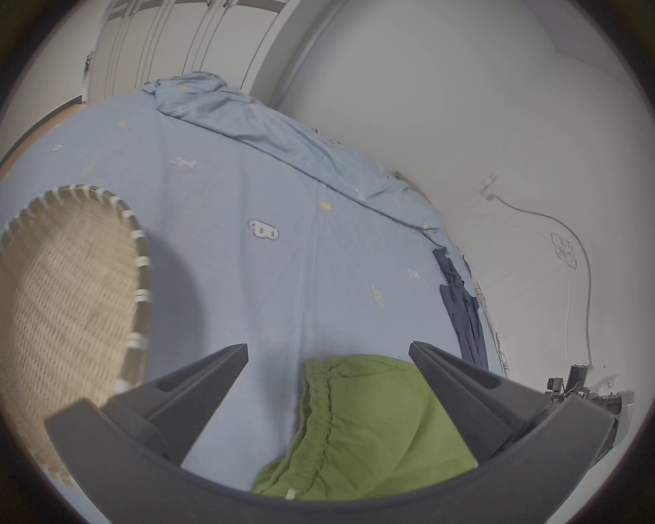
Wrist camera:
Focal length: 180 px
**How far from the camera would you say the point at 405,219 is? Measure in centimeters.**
63.4 cm

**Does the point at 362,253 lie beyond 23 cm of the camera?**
Yes

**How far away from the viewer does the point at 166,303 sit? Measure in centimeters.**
14.2 cm

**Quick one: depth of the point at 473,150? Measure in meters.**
1.080 m

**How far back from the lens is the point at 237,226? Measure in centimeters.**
24.6 cm

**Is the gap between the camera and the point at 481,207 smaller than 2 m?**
Yes

